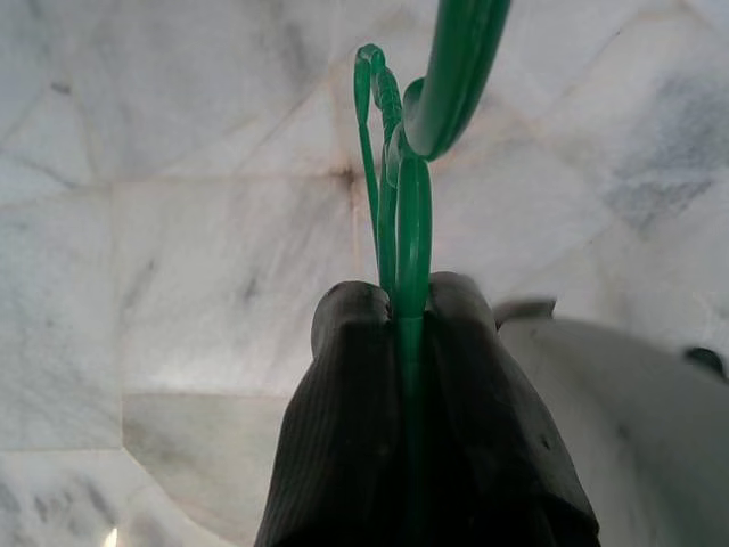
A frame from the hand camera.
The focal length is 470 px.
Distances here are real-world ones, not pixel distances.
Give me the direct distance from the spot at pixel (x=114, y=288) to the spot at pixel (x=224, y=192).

0.220 m

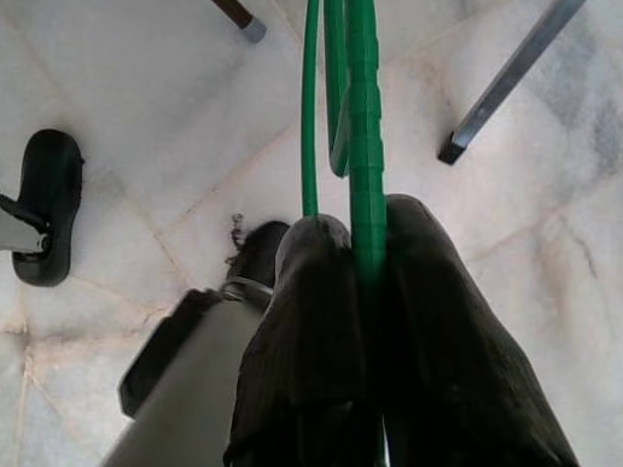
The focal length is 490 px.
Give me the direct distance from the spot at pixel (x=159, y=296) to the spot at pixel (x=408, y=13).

0.458 m

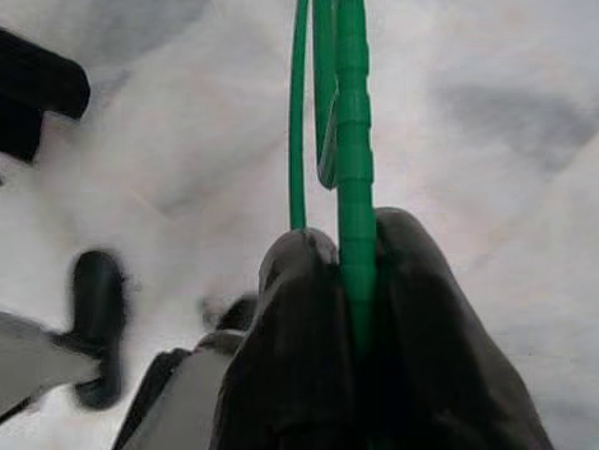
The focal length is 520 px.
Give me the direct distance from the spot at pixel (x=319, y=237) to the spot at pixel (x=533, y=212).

0.601 m

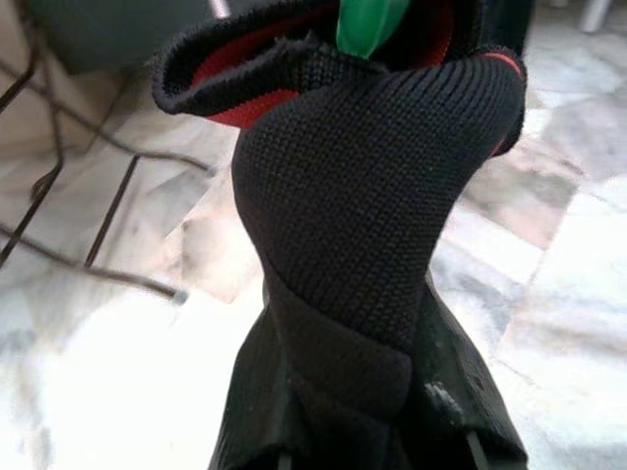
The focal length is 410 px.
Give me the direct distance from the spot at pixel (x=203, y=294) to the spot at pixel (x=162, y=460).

0.348 m

